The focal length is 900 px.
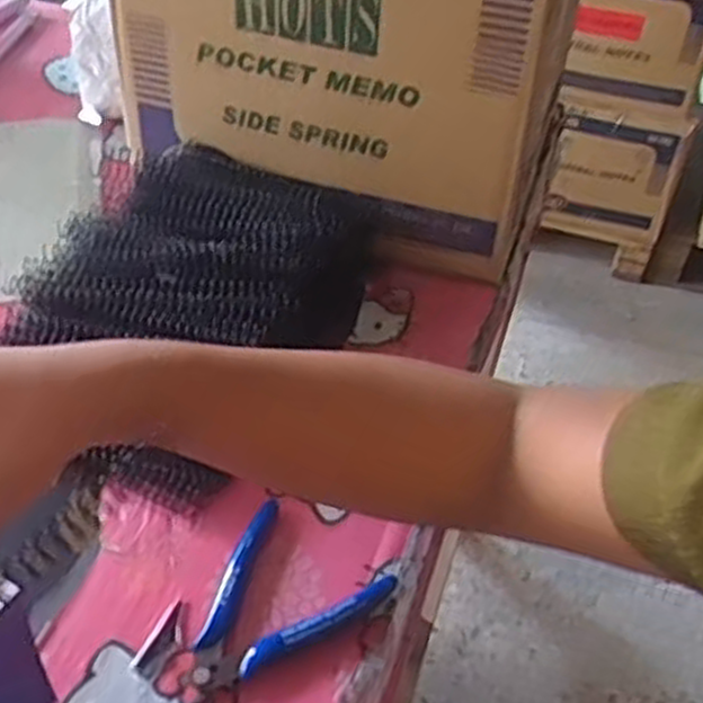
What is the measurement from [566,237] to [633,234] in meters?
0.154

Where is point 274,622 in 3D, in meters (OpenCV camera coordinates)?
(-0.040, 0.140, 0.463)

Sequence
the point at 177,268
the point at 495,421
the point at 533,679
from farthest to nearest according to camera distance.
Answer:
the point at 533,679 → the point at 177,268 → the point at 495,421

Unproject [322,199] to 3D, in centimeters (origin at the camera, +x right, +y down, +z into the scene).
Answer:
(-2.1, -11.1, 66.1)

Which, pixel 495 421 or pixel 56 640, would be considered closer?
pixel 495 421

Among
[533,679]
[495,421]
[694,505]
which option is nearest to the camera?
[694,505]

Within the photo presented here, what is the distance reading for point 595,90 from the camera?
1863mm

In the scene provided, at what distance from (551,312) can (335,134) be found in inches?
56.90

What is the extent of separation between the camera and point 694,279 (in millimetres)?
2029

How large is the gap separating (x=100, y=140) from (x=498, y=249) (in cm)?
37.9

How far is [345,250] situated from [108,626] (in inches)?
12.97

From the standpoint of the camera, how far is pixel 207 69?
2.092 ft

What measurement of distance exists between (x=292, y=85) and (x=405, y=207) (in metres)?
0.116

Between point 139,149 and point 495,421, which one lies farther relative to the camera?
point 139,149

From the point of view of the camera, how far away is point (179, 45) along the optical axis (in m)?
0.634

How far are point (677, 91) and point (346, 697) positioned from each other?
1725 millimetres

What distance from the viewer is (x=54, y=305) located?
561mm

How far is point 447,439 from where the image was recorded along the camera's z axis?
395 mm

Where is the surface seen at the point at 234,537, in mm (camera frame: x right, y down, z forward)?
(-64, 103, 496)

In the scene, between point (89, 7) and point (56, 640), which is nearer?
point (56, 640)

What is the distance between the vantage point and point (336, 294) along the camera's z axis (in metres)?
0.694

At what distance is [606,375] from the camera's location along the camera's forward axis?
1.877 metres

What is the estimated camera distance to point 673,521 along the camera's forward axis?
304 millimetres
